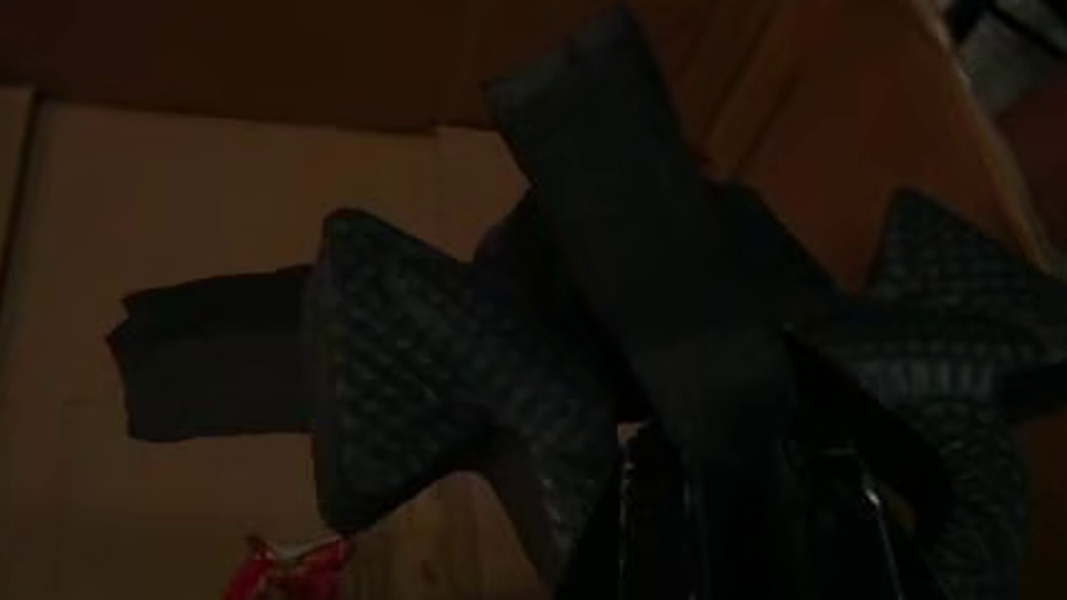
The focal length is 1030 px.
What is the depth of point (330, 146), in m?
0.417
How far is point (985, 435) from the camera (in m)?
0.113
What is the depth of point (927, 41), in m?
0.331
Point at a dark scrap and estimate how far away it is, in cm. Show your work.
Position in the image: (194, 360)
Opposite edges: (206, 279), (218, 435)
Size in the image = sqrt((218 - 206)^2 + (435 - 279)^2) = 156 px
Physical size: about 2.3 cm
Distance from the camera = focal length * physical size / size in the image = 1030 * 2.3 / 156 = 15.2 cm
